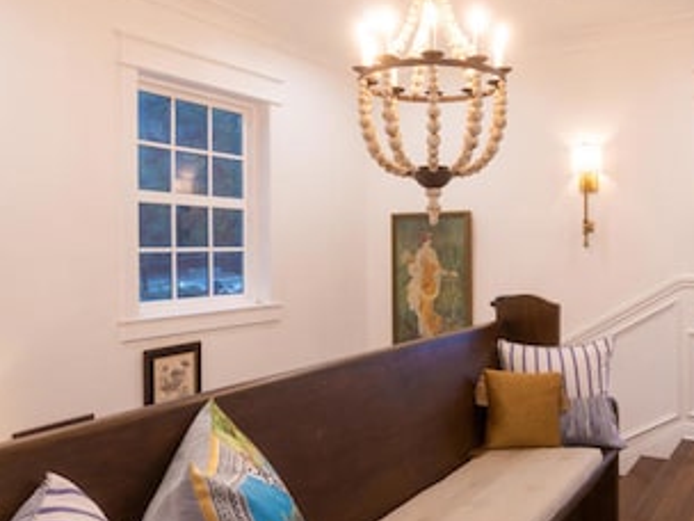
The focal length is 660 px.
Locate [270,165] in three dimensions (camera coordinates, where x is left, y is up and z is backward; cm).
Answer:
(45, 60, -437)

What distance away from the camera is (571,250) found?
422cm

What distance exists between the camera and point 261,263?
442 centimetres

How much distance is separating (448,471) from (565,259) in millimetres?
2243

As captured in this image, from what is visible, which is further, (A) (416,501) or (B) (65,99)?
(B) (65,99)

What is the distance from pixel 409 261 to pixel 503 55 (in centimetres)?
280

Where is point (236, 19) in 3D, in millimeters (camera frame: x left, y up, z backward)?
(615, 1425, -4106)

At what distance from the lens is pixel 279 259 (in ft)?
14.6

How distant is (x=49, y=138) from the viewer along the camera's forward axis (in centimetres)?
329

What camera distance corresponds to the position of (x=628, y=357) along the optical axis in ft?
13.0

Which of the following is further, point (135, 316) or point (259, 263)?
point (259, 263)

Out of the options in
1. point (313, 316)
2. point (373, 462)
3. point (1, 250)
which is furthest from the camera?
point (313, 316)

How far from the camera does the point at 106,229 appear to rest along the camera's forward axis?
3.51 metres

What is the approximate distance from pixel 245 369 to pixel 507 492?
2.32 metres

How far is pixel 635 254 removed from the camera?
394cm

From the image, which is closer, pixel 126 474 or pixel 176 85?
pixel 126 474

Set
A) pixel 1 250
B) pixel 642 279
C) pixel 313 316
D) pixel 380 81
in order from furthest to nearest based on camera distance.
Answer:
pixel 313 316, pixel 642 279, pixel 1 250, pixel 380 81

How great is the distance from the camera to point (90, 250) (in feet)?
11.3

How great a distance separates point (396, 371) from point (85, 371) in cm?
181

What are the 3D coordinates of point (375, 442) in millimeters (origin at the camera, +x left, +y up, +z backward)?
(-105, -576, -2129)

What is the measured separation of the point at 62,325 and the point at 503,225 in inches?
106

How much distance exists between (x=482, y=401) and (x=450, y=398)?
8.2 inches

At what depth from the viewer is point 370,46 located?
2.29 meters
